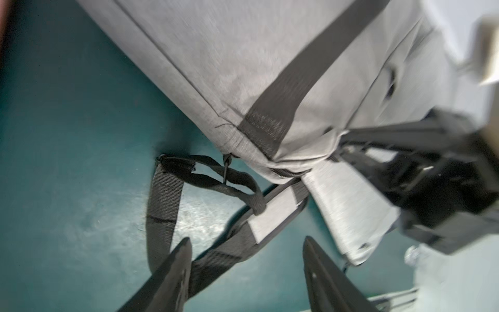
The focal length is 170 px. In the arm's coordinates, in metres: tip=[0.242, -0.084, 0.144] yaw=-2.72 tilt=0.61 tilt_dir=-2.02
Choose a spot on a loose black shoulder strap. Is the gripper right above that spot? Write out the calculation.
Loose black shoulder strap: pixel (216, 259)
Going straight down, the gripper lands at: (195, 188)
Error right in the picture ≈ 0.024 m
Error up in the picture ≈ -0.094 m
Picture right, in the arm's axes = (cos(yaw), sin(yaw)) = (cos(-2.72), sin(-2.72)) = (-0.912, -0.409)
Picture up, in the arm's axes = (-sin(yaw), cos(yaw)) = (0.409, -0.912)
Move = error right × picture right + error up × picture up = 0.024 × (-0.912, -0.409) + (-0.094) × (0.409, -0.912) = (-0.060, 0.076) m
Goal = tip + move = (0.242, -0.084) + (-0.060, 0.076) = (0.182, -0.008) m
Length of the move = √((-0.060)² + 0.076²) = 0.097 m
Lined up (within 0.02 m)? 0.097 ≥ 0.02, so no
